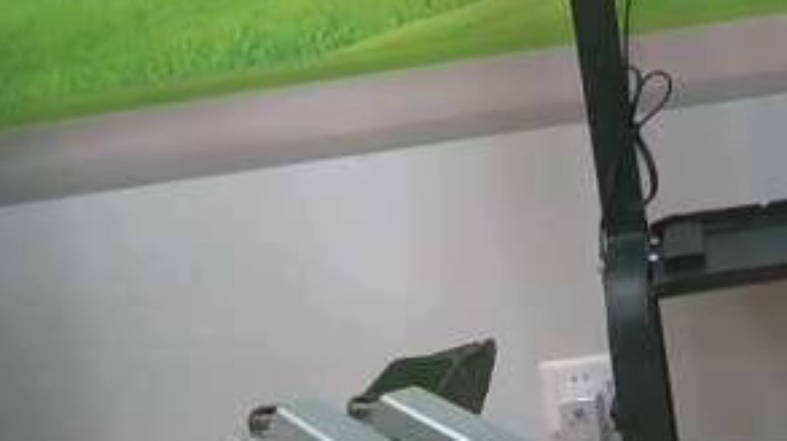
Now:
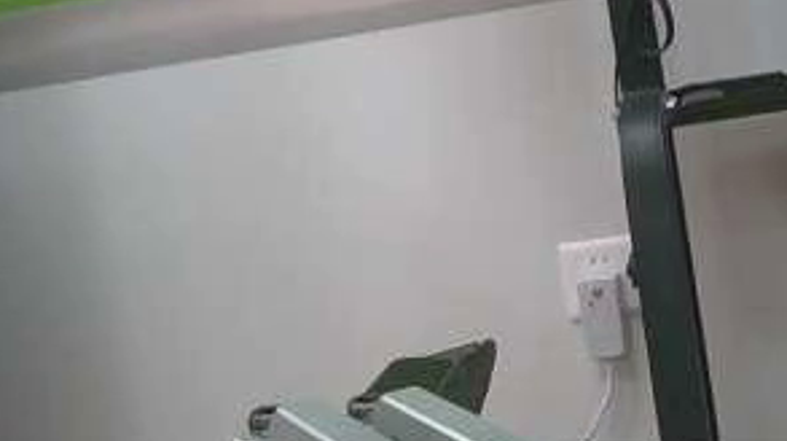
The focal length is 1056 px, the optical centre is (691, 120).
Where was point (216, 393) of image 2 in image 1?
out of view
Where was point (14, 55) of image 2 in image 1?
[1, 171]
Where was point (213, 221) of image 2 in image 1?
[199, 336]
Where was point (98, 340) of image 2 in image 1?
out of view
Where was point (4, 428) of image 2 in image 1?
out of view
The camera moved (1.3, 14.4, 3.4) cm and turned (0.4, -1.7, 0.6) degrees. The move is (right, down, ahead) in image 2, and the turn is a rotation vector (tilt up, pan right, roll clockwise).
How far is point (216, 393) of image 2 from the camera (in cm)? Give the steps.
Same point in image 1: out of view, so can't triangulate
Depth by eye ~ 117.8 cm
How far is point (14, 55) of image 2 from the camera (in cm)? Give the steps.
Same point in image 1: (1, 171)
Lens distortion: small
Without the rotation = (1, 171) rotated by (-0.4, 1.7, -0.6) degrees = (45, 184)
Parallax in y = 184 - 55 = 129 px
Pixels from centre = 184 - 120 = 64 px
Depth = (focal length * move down - pixels from centre * move ahead) / parallax = (1056 * 14.4 - 64 * 3.4) / 129 = (15206.4 - 217.6) / 129 = 14988.8 / 129 = 116.2 cm
